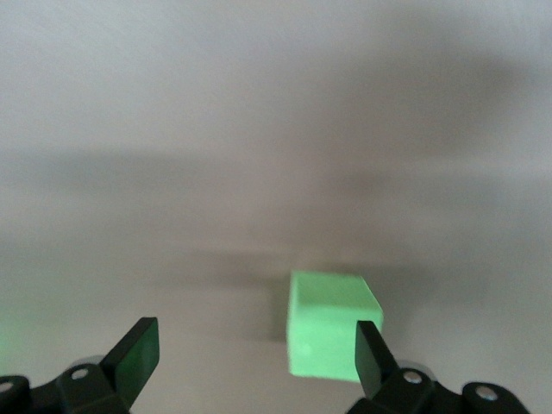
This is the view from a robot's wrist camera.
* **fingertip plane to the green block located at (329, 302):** 3 inches
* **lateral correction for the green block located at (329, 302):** right 2 inches
